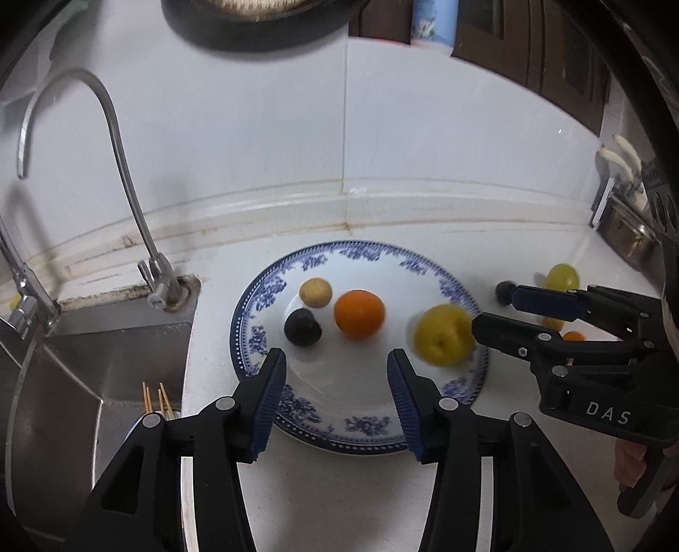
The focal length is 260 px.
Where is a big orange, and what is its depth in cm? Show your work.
Location: (359, 309)
Opposite edges: (343, 294), (375, 333)
Apparent span = √((375 − 343)² + (333 − 294)²) = 50 px
Physical span ≈ 3.8 cm
Distance from the camera = focal length × physical span / apparent span = 260 × 3.8 / 50 = 19.8 cm
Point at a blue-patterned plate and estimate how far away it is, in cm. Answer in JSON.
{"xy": [335, 405], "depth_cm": 16.8}
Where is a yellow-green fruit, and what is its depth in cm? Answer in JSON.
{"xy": [444, 340], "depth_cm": 16.7}
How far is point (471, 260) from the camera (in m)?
0.303
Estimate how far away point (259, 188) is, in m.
0.297
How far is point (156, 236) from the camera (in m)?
0.285
